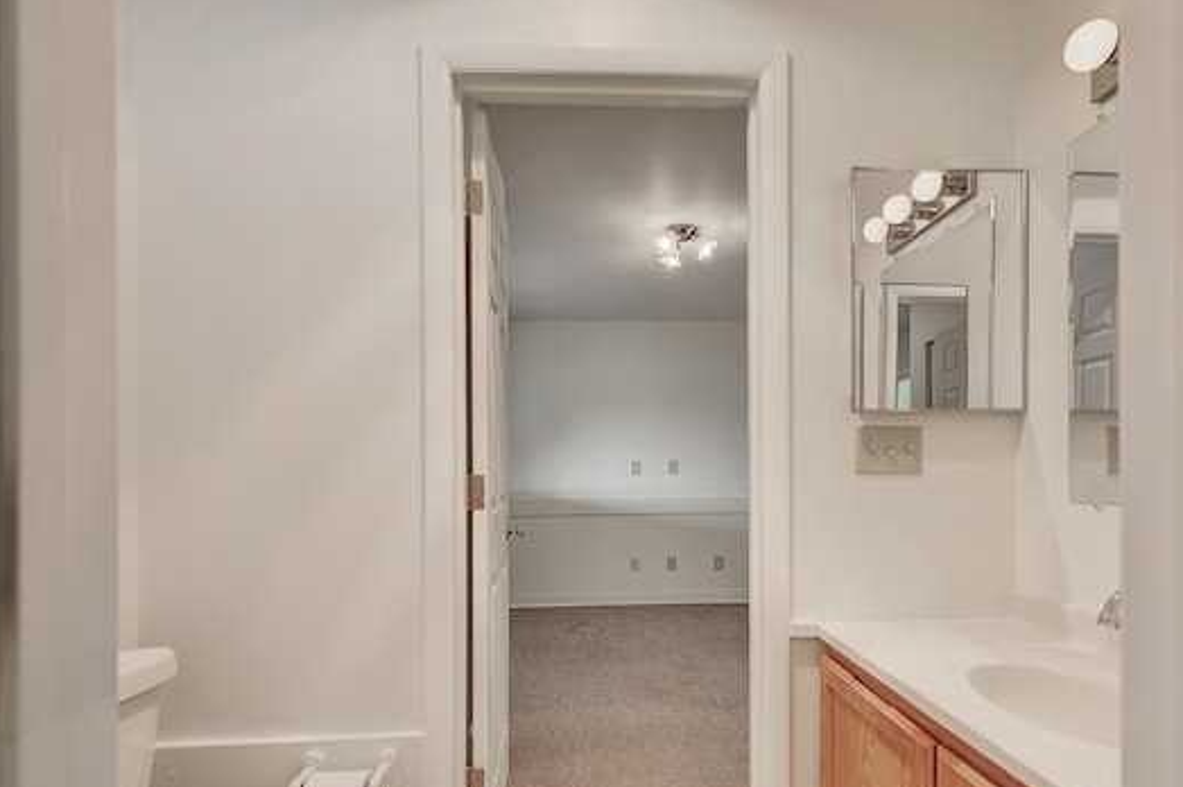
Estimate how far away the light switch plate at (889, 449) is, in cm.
156.1
